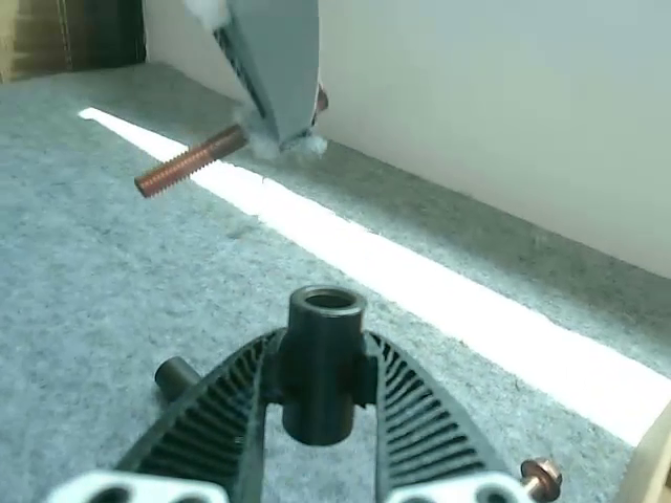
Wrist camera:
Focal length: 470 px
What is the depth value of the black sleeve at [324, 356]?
108 millimeters
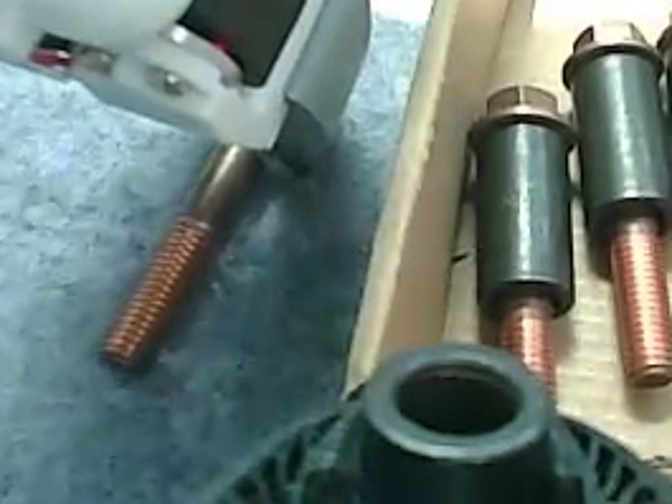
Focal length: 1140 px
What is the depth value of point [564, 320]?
210 millimeters
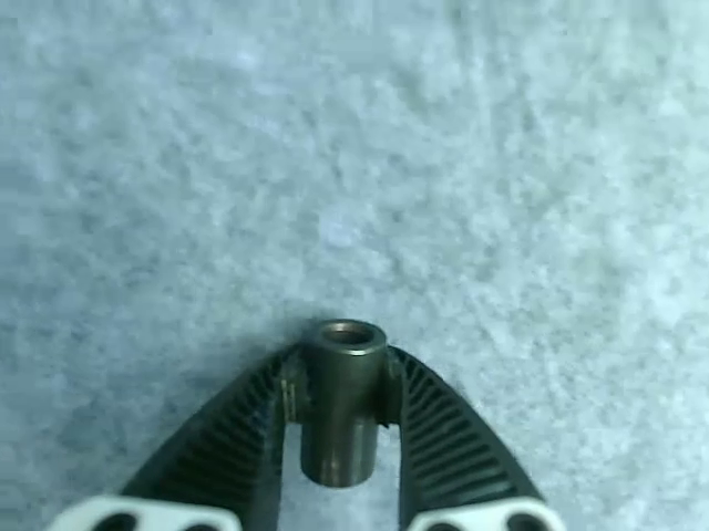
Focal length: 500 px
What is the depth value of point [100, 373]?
126 millimeters
